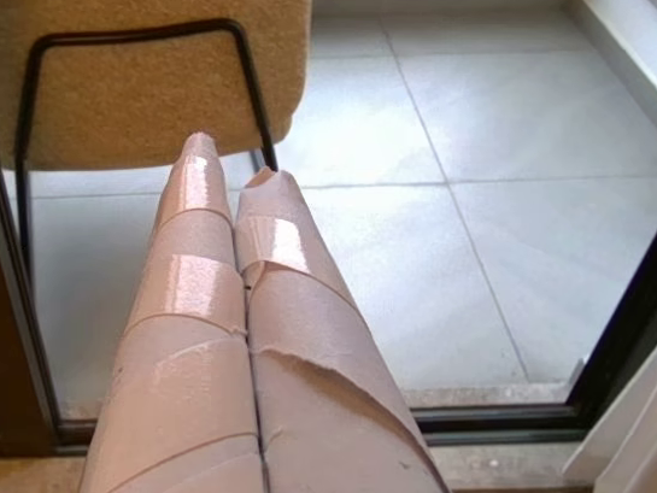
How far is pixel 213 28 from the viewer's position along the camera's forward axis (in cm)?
119.5

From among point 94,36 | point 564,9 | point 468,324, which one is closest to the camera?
point 94,36

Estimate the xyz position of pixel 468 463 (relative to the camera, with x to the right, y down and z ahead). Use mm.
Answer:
(233, 378, 1416)

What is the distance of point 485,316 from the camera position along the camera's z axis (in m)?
1.695

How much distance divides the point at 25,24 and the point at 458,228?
111.7cm

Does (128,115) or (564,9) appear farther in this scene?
(564,9)

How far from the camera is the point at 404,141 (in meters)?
2.101

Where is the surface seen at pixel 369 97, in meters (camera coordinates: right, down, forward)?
(0.100, -0.412, 2.229)

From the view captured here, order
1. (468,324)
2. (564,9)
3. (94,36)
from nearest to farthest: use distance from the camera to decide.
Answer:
(94,36)
(468,324)
(564,9)

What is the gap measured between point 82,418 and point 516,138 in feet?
4.405

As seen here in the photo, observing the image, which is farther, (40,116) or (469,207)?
(469,207)

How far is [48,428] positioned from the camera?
1.252 m

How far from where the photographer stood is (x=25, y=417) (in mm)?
1216

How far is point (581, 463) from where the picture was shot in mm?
1303

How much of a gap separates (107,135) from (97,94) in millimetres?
96

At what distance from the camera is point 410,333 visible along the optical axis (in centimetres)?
164.1

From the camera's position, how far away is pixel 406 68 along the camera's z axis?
7.681 feet

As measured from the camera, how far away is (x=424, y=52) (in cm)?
240.7

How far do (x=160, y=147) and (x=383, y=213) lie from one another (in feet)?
2.293

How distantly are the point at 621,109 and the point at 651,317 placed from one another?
1168mm

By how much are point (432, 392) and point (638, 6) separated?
1.333 meters

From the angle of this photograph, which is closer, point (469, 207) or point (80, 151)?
point (80, 151)

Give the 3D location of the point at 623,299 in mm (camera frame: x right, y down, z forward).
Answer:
(435, 82, 1288)
